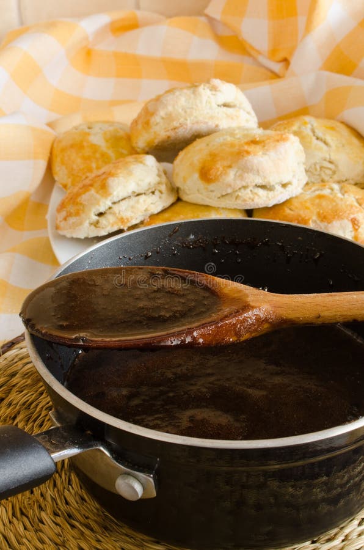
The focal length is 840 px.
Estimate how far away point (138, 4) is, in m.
0.67
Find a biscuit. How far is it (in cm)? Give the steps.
Pixel: (240, 169)
Endpoints: (173, 174), (303, 163)
Apparent size = sqrt((303 - 173)**2 + (174 - 163)**2) = 130 px
Physical size ~ 7.3 cm
Distance from the camera = focal length * physical size / apparent size = 840 * 7.3 / 130 = 47.2 cm
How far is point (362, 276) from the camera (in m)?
0.38
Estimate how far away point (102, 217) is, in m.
0.47
